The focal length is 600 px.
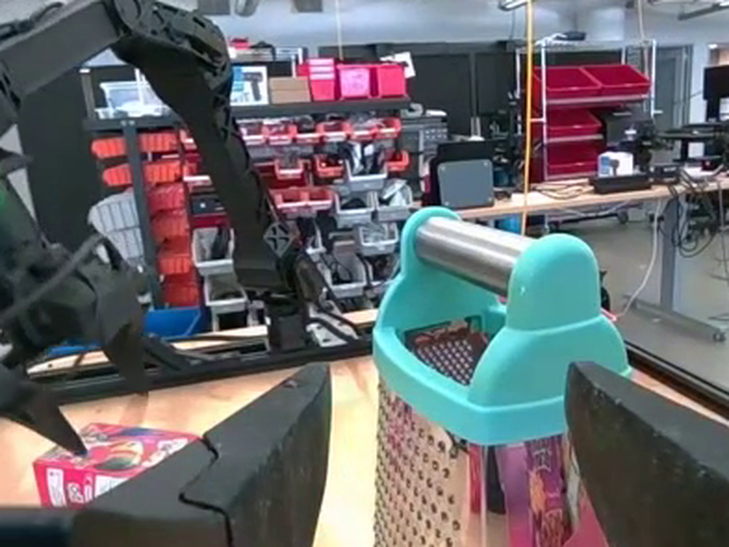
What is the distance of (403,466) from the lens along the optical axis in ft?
0.86

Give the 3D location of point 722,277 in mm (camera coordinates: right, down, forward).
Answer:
(2249, 24, 3665)

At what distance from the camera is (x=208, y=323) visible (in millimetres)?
2489

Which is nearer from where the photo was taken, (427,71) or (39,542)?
(39,542)

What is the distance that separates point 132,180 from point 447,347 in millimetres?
2529

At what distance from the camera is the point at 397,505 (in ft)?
0.90

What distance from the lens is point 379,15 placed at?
491.8cm

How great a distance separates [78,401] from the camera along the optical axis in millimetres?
701

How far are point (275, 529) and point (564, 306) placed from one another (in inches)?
6.08

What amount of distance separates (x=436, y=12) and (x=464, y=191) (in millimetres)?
3201

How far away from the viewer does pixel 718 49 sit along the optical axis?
504.3 cm

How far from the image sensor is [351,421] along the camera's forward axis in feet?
1.97

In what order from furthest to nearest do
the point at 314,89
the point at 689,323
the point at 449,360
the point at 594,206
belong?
the point at 689,323
the point at 594,206
the point at 314,89
the point at 449,360

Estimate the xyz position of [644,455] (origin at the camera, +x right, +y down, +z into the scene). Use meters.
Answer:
(0.037, 0.024, 0.077)

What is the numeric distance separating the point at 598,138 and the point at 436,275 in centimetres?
497.9

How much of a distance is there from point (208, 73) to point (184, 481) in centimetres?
57.1

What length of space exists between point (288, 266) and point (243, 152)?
144 millimetres

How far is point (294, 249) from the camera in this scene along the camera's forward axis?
28.36 inches

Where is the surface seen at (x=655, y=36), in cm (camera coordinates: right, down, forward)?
(249.6, -203.4, 505.2)

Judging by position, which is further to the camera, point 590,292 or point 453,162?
point 453,162

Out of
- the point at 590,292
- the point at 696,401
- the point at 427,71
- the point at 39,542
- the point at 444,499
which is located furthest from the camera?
the point at 427,71

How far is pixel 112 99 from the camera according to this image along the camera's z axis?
8.789ft

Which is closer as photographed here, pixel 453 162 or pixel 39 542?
pixel 39 542
